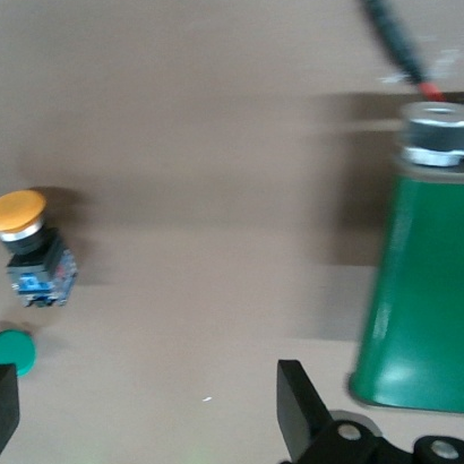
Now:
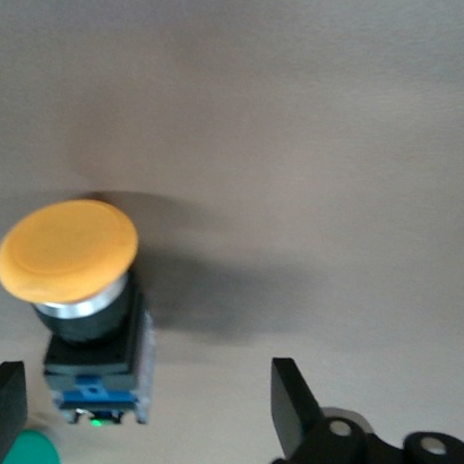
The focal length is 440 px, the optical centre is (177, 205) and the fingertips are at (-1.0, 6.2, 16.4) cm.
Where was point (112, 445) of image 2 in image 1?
[69, 344]
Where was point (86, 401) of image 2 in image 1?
[31, 289]
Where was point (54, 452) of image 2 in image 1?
[32, 344]
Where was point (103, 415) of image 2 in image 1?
[40, 298]
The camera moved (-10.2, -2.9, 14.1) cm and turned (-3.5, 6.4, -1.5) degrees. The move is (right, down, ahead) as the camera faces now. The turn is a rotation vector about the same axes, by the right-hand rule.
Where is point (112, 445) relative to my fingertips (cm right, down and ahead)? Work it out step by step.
In image 1: (69, 344)
Lens distortion: small
Without the rotation = (69, 344) rotated by (3.5, -6.4, 1.5) degrees = (14, 316)
Disparity in y = 316 - 445 = -129 px
Pixels from centre = 316 - 205 = 111 px
Depth = (focal length * move down - pixels from centre * move ahead) / disparity = (440 * (-2.9) - 111 * 14.1) / (-129) = (-1276 - 1565.1) / (-129) = -2841.1 / (-129) = 22.0 cm
Right of the camera = (x - centre x) * depth / focal length = (112 - 177) * 22.0 / 440 = -3.2 cm
Down from the camera = (y - centre y) * depth / focal length = (445 - 205) * 22.0 / 440 = 12.0 cm
From the fingertips = (right, down, depth) - fingertips = (-3.2, 12.0, 22.0) - (-1.0, 6.2, 16.4) = (-2.2, 5.8, 5.6) cm
Between the fingers? no
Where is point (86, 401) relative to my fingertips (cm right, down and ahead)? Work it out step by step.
In image 1: (31, 289)
Lens distortion: small
Without the rotation = (31, 289) rotated by (3.5, -6.4, 1.5) degrees = (-26, 260)
Disparity in y = 260 - 401 = -141 px
Pixels from centre = 260 - 205 = 55 px
Depth = (focal length * move down - pixels from centre * move ahead) / disparity = (440 * (-2.9) - 55 * 14.1) / (-141) = (-1276 - 775.5) / (-141) = -2051.5 / (-141) = 14.5 cm
Right of the camera = (x - centre x) * depth / focal length = (86 - 177) * 14.5 / 440 = -3.0 cm
Down from the camera = (y - centre y) * depth / focal length = (401 - 205) * 14.5 / 440 = 6.5 cm
From the fingertips = (right, down, depth) - fingertips = (-3.0, 6.5, 14.5) - (-1.0, 6.2, 16.4) = (-2.0, 0.3, -1.9) cm
Between the fingers? maybe
